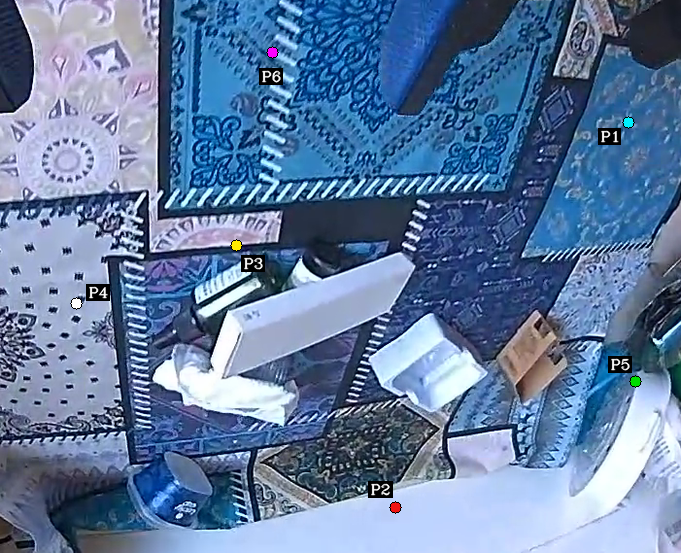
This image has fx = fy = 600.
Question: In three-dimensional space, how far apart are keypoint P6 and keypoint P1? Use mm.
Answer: About 304 mm, straight-line.

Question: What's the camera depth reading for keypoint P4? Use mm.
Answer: I'd estimate 372 mm.

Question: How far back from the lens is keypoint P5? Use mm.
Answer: It's about 631 mm away.

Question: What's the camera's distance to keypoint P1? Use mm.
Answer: About 437 mm.

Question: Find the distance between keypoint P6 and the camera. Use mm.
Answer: That's 299 mm.

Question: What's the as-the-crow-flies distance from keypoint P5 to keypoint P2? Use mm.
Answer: My estimate is 312 mm.

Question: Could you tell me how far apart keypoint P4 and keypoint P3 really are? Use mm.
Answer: About 115 mm, straight-line.

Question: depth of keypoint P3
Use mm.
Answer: Maybe 386 mm.

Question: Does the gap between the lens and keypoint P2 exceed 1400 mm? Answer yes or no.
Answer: no

